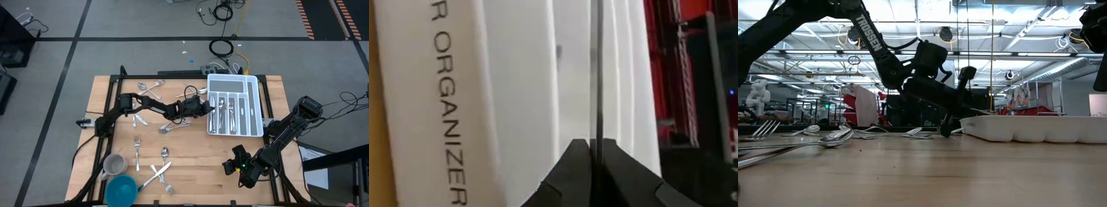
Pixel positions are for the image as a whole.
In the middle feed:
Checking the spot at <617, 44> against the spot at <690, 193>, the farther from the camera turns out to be the spot at <690, 193>.
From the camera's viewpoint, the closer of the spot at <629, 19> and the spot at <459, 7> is the spot at <459, 7>.
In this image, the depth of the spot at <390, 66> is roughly 9.9 cm.
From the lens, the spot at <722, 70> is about 86.8 cm away.
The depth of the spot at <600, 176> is 8.5 cm.
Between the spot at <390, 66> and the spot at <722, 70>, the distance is 91.1 cm.
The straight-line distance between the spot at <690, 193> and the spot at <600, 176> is 31.0 cm.
